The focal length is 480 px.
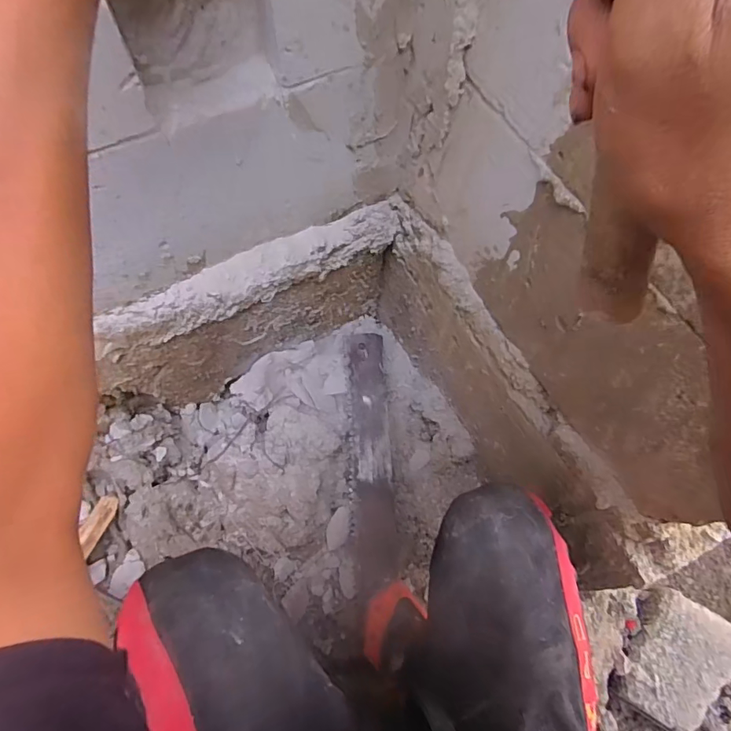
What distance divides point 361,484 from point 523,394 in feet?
0.981

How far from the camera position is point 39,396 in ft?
0.676

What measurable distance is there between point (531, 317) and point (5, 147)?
46.0 cm

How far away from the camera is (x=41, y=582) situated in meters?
0.198

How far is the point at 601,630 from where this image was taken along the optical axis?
737mm

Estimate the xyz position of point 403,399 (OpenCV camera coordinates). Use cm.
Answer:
(6.5, 5.9, 80.0)

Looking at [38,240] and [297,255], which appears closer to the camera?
[38,240]

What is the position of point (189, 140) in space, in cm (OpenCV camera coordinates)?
(-16.3, -20.7, 46.6)

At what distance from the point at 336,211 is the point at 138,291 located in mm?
266

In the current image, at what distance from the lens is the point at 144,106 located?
0.425 metres

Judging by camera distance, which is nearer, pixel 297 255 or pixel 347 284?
pixel 297 255

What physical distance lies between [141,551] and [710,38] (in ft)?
2.518

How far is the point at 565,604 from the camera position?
17.12 inches

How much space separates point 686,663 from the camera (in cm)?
71.9

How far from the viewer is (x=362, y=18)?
1.503 ft

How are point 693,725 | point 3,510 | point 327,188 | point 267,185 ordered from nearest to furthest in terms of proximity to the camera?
point 3,510 → point 267,185 → point 327,188 → point 693,725

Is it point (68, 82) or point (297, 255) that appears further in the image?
point (297, 255)

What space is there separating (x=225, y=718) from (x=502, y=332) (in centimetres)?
47.7

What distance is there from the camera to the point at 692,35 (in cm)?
11.3

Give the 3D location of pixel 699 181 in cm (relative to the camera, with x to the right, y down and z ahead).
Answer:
(9.1, -4.9, 13.4)

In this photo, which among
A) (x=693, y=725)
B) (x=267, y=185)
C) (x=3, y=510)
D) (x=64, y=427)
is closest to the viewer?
(x=3, y=510)

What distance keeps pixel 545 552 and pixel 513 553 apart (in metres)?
0.033

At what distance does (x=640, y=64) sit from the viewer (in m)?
0.123
